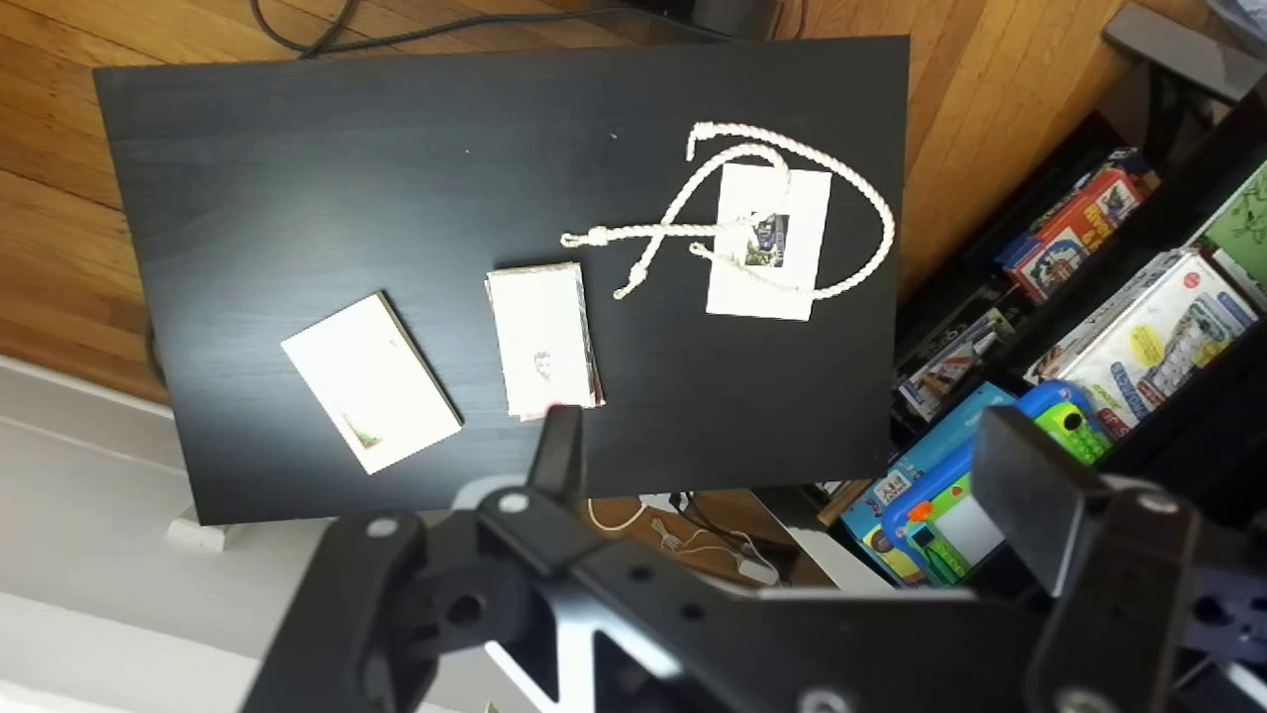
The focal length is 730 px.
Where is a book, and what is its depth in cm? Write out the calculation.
Pixel: (353, 355)
Edge pixels: (330, 316), (415, 453)
Size in pixels = √((415 - 330)² + (453 - 316)²) = 161 px
True size ≈ 19.7 cm
Distance = focal length × true size / size in pixels = 730 × 19.7 / 161 = 89.3 cm
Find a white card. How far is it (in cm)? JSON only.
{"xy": [776, 246], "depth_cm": 88.2}
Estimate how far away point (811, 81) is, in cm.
82.8
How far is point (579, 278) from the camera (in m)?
0.854
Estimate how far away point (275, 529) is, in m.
1.182
